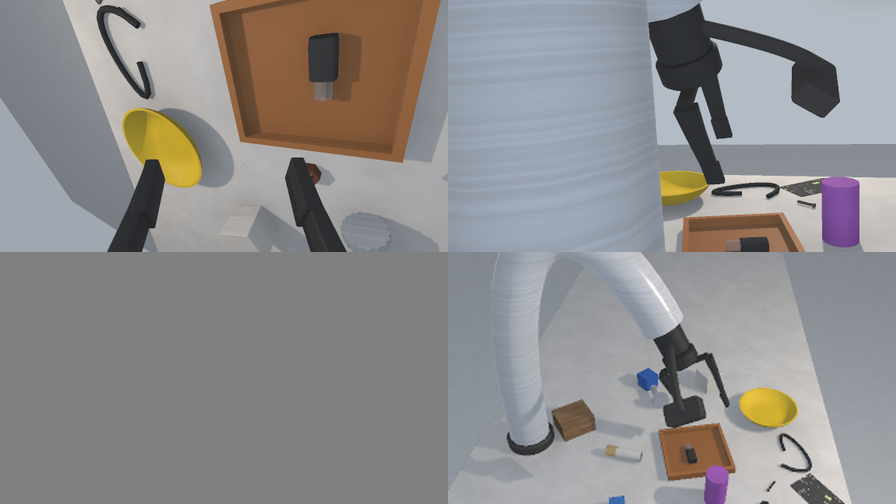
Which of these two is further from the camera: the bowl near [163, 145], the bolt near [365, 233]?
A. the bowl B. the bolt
A. the bowl
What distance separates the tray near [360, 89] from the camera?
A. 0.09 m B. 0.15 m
B. 0.15 m
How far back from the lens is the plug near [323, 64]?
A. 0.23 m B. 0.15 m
B. 0.15 m
